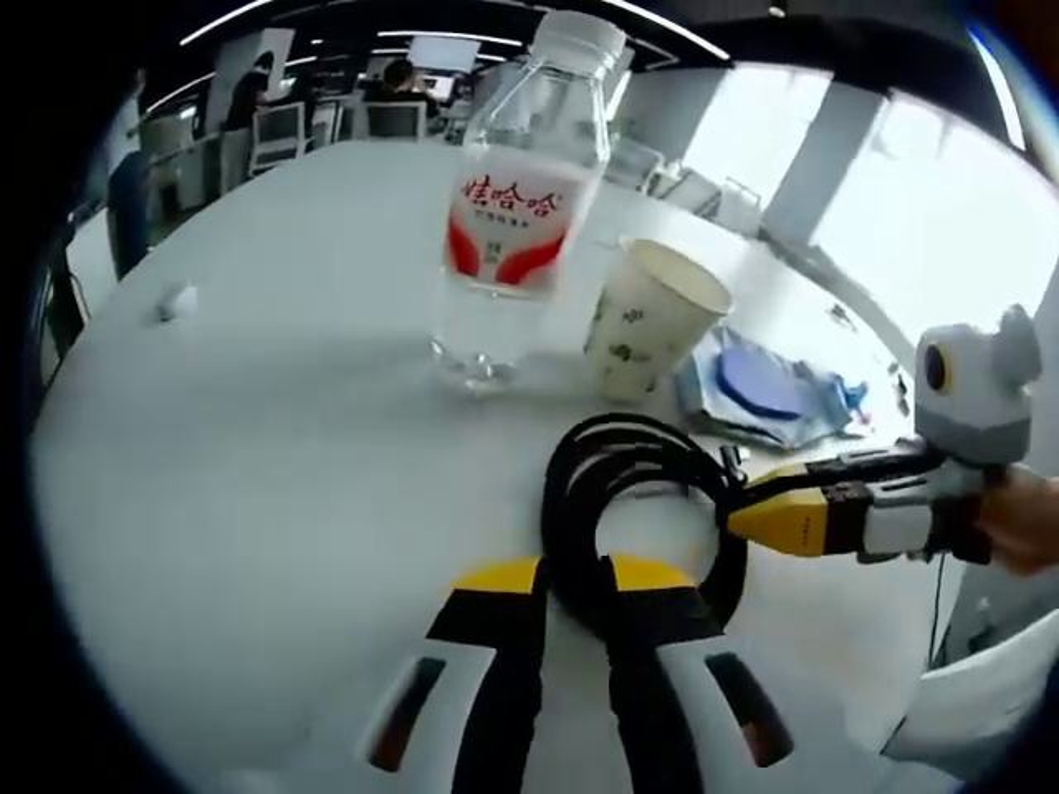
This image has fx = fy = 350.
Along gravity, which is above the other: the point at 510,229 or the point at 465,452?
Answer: The point at 510,229
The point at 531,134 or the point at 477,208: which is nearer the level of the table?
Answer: The point at 477,208
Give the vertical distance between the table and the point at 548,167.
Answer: 11.4 centimetres
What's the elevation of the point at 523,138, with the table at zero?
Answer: 12.3 centimetres
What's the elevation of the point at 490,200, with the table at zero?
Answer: 9.8 centimetres
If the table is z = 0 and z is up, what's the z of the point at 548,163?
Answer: 11.6 centimetres
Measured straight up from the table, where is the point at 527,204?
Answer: 10.0 centimetres
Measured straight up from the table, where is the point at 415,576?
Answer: 0.0 centimetres
